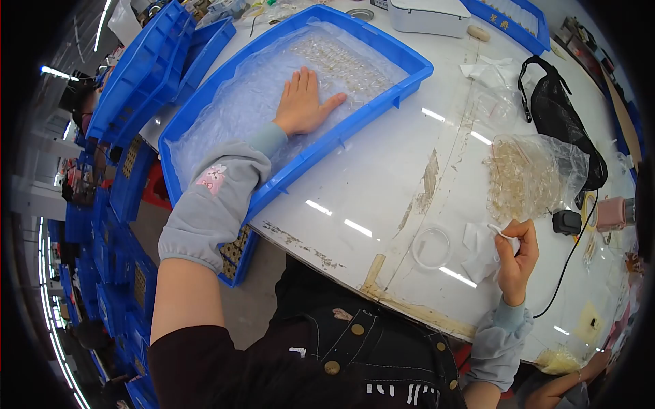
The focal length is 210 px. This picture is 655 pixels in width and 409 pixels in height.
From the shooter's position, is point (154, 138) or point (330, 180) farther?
point (154, 138)

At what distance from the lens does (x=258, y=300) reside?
1257mm

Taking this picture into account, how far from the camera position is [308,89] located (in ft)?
1.18

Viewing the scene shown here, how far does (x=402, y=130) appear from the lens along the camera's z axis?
0.34 metres

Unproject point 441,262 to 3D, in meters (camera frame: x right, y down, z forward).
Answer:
(0.175, 0.083, 0.298)

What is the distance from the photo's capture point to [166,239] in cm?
19.6

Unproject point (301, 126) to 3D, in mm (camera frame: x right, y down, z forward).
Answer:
(-52, -140, 326)

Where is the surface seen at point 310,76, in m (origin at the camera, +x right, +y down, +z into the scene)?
(-0.046, -0.280, 0.370)

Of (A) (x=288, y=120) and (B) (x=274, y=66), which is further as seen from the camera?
(B) (x=274, y=66)

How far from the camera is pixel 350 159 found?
35.1 cm

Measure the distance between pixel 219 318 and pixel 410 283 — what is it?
28.1 cm

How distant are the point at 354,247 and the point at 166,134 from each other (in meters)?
0.54

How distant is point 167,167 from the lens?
0.38 meters

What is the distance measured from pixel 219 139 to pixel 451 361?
1.985 ft

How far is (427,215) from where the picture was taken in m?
0.31

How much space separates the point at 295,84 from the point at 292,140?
13.2 cm

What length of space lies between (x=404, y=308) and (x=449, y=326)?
0.10 m

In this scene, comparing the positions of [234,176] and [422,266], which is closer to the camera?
[234,176]

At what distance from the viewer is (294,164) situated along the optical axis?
289 millimetres

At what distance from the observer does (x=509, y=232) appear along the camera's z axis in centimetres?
20.9

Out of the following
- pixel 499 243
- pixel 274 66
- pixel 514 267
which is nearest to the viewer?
pixel 514 267

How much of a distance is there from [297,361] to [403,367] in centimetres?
12.2

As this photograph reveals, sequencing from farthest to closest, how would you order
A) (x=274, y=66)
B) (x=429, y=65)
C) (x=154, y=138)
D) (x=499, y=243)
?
(x=154, y=138) → (x=274, y=66) → (x=429, y=65) → (x=499, y=243)
